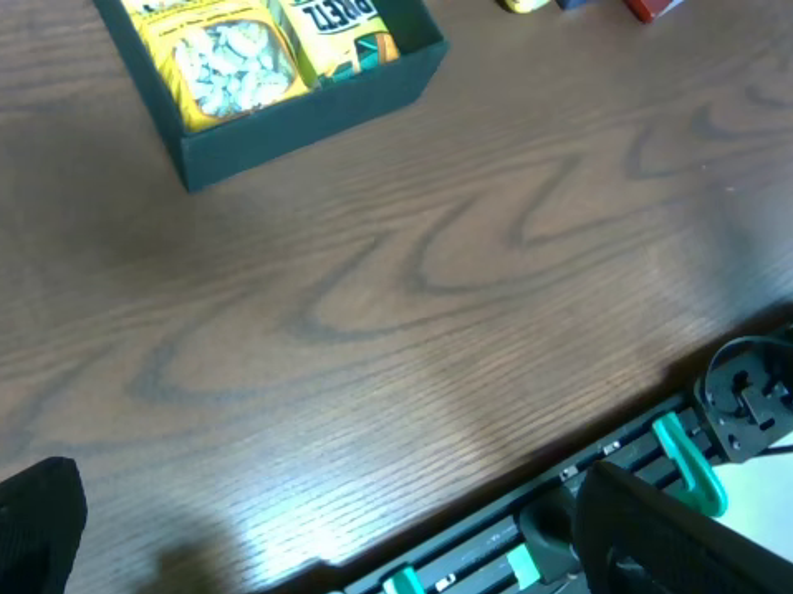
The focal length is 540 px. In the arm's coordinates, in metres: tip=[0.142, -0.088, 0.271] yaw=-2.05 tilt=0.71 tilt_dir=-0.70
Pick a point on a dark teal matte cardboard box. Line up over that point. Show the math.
Dark teal matte cardboard box: at (216, 151)
Spot straight below the gripper: (244, 442)
Error right in the image ≈ -0.029 m
Error up in the image ≈ 0.188 m
Image right, in the arm's axes = (cos(yaw), sin(yaw)) = (cos(-2.05), sin(-2.05)) = (-0.461, -0.887)
Image up, in the arm's axes = (-sin(yaw), cos(yaw)) = (0.887, -0.461)
Move = error right * image right + error up * image up = -0.029 * (-0.461, -0.887) + 0.188 * (0.887, -0.461) = (0.180, -0.061) m
Target = tip + move = (0.142, -0.088) + (0.180, -0.061) = (0.322, -0.149) m
Length of the move = sqrt(0.180^2 + (-0.061)^2) = 0.190 m
Lined up before moving (within 0.02 m)? 0.190 >= 0.02, so no
